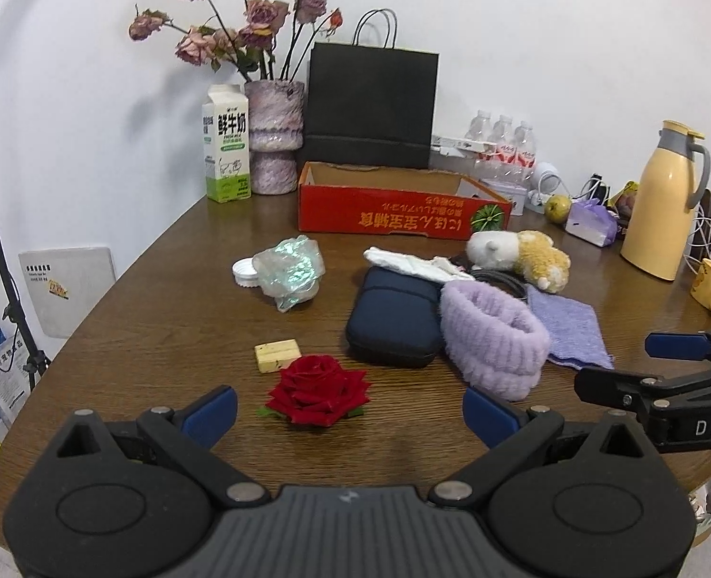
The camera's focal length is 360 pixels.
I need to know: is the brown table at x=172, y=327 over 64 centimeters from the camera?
no
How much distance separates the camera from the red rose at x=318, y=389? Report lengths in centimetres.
19 centimeters
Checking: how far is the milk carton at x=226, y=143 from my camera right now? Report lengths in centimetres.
59 centimeters
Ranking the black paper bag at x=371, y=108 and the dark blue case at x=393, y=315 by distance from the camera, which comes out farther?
the black paper bag
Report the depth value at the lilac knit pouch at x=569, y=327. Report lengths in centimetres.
31 centimeters
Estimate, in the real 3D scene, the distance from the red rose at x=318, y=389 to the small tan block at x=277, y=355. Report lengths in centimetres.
6 centimeters
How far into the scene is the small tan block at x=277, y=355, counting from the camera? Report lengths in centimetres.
24 centimeters
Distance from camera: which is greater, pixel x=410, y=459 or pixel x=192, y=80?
pixel x=192, y=80
